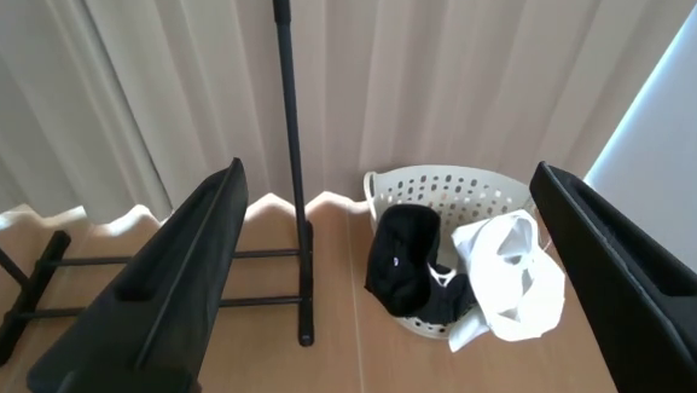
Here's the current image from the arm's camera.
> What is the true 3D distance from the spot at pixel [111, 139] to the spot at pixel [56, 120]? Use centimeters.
13.2 cm
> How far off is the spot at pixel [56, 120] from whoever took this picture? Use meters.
1.027 m
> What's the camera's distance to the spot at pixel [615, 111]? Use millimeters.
1170 mm
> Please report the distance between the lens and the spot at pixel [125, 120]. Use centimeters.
101.7 cm
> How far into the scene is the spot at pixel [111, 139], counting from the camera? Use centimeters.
111.4 cm
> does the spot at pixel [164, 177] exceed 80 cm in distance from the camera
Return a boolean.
True
